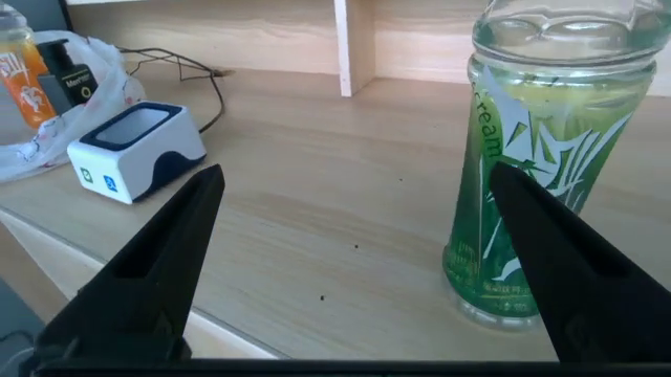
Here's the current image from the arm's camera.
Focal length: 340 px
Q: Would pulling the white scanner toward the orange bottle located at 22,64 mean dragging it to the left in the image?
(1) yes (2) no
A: (1)
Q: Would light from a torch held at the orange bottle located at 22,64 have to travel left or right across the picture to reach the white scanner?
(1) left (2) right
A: (2)
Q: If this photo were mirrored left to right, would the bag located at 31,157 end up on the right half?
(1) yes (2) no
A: (1)
